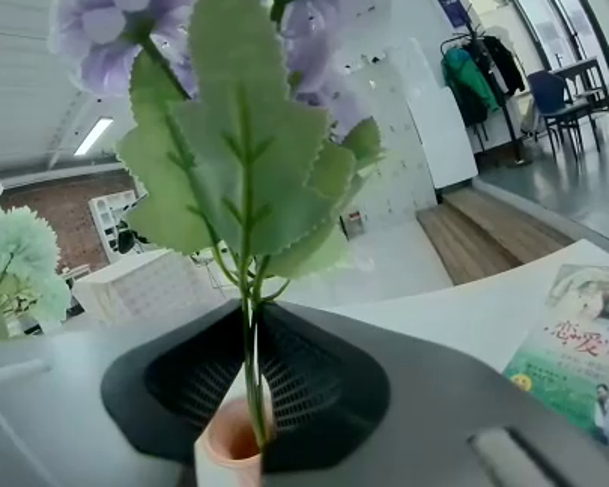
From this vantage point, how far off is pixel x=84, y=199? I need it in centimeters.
281.6 cm

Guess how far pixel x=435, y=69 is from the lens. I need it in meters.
2.095 m

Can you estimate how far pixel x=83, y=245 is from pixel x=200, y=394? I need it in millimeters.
4575 mm

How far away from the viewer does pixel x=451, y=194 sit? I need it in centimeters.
229.8 cm

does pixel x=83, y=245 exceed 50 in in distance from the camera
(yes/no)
yes

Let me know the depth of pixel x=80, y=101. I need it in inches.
63.7 in

